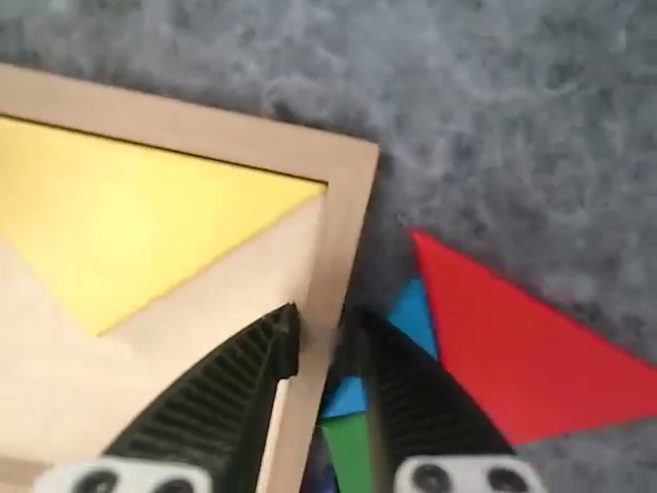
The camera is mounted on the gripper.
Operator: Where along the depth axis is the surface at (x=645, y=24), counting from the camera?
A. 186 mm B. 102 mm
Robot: B. 102 mm
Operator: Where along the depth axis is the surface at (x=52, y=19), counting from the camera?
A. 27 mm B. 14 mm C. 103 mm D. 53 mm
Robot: C. 103 mm
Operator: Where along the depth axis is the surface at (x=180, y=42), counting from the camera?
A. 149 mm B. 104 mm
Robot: B. 104 mm
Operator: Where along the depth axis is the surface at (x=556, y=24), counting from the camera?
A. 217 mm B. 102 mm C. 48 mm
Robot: B. 102 mm
